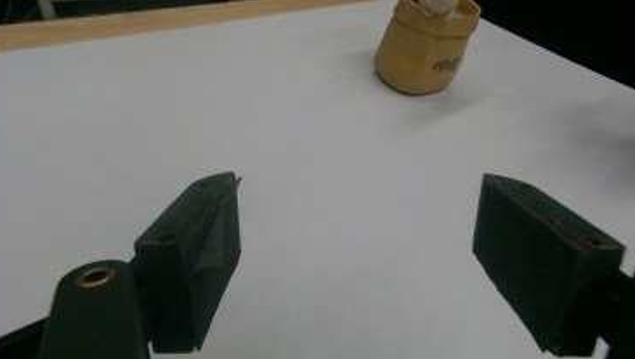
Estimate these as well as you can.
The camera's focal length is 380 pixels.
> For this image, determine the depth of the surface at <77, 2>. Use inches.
About 57.8 in from the camera.
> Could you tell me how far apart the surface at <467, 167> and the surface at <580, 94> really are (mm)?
Straight line: 247 mm.
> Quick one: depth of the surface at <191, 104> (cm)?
Somewhere near 29.8 cm.
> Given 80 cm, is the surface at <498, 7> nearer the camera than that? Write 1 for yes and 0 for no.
1
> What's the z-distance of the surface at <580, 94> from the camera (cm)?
I'd estimate 43.3 cm.
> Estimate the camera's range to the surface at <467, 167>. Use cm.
29.9 cm or so.
